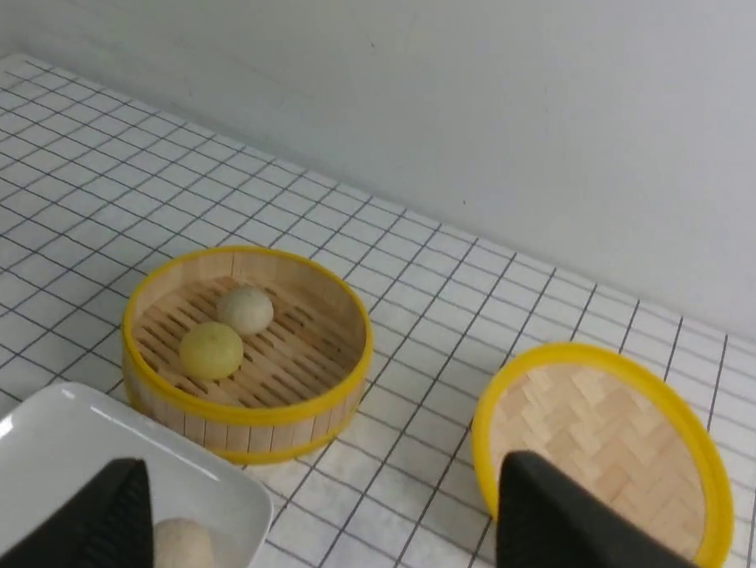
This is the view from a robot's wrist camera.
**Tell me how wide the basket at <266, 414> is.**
Just about 22.6 centimetres.

